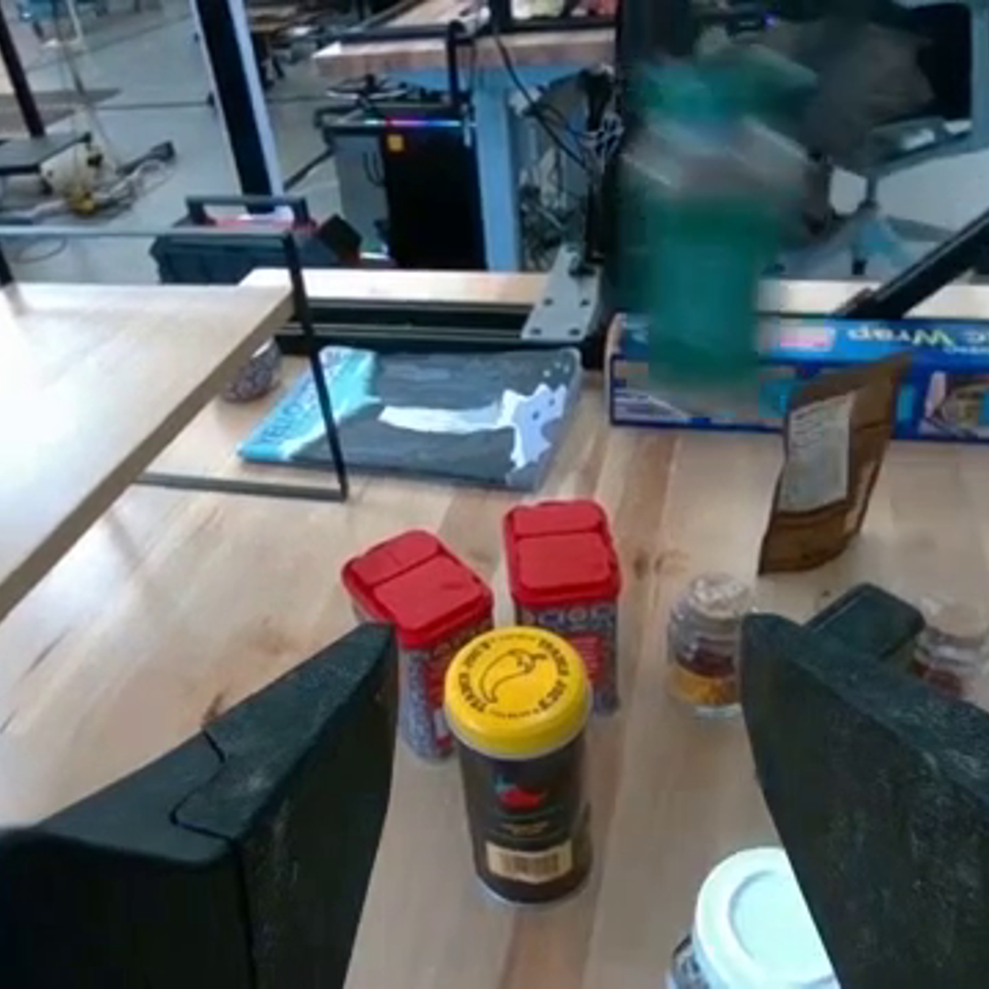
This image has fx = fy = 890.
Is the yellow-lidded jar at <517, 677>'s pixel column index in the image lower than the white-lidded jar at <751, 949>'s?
yes

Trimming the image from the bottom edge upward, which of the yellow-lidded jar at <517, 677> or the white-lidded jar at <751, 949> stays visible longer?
the yellow-lidded jar

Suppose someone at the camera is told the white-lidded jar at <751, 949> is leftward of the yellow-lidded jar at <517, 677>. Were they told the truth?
no

